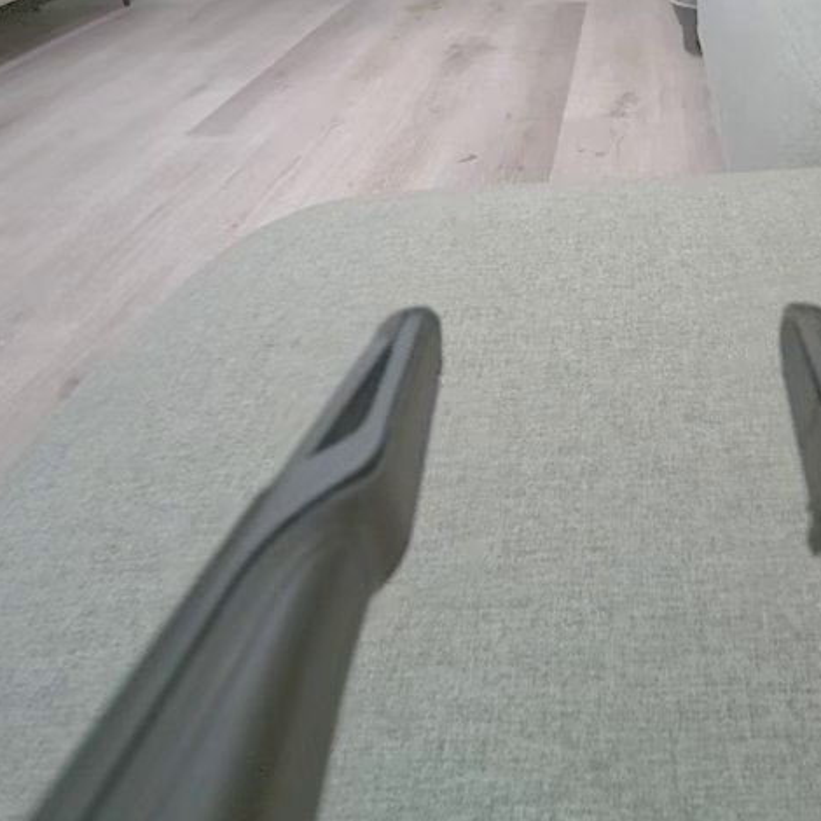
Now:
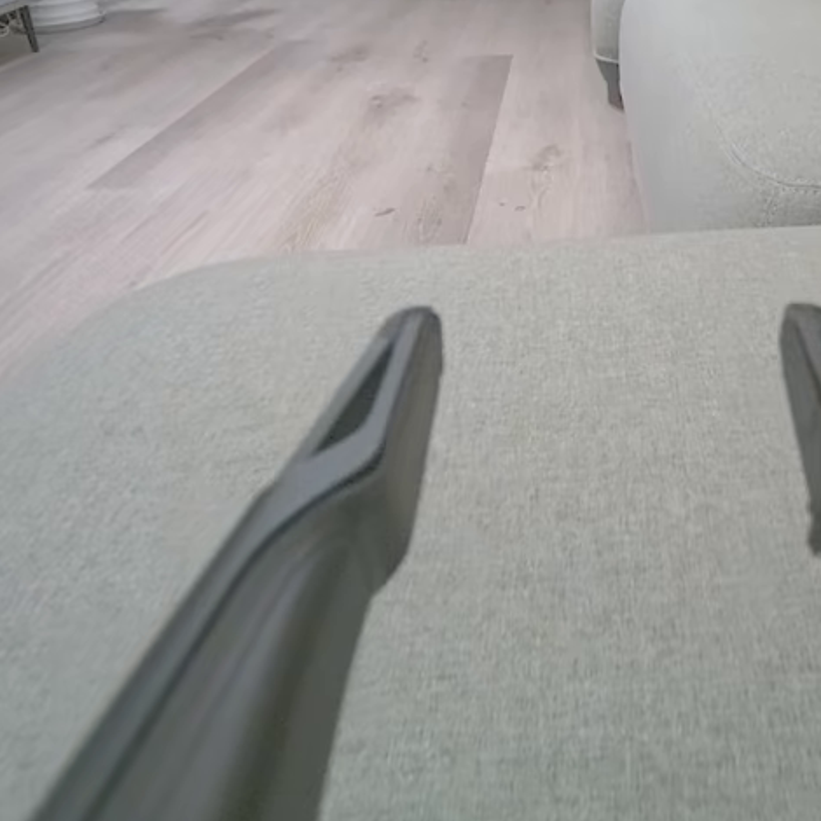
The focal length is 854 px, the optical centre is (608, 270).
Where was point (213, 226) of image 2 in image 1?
[305, 172]
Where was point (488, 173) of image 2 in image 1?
[566, 120]
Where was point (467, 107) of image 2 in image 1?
[544, 55]
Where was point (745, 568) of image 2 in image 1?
out of view
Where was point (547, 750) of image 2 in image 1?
[692, 610]
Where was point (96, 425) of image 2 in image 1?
[256, 338]
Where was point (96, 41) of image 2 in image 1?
out of view
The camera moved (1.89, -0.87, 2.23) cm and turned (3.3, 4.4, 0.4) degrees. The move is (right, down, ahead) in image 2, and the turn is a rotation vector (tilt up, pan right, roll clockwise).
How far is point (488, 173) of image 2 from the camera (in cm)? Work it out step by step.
Same point in image 1: (566, 120)
Lens distortion: small
Without the rotation = (566, 120) rotated by (-3.3, -4.4, -0.4) degrees = (500, 170)
Disparity in x = 500 - 488 = 12 px
Pixels from centre = 500 - 608 = -108 px
Depth = (focal length * move right - pixels from centre * move ahead) / disparity = (854 * 1.89 - (-108) * 2.23) / 12 = (1614.06 - (-240.84)) / 12 = 1854.9 / 12 = 154.6 cm
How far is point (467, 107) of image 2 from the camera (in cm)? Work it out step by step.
Same point in image 1: (544, 55)
Lens distortion: small
Without the rotation = (544, 55) rotated by (-3.3, -4.4, -0.4) degrees = (477, 106)
Disparity in x = 477 - 467 = 10 px
Pixels from centre = 477 - 608 = -131 px
Depth = (focal length * move right - pixels from centre * move ahead) / disparity = (854 * 1.89 - (-131) * 2.23) / 10 = (1614.06 - (-292.13)) / 10 = 1906.19 / 10 = 190.6 cm
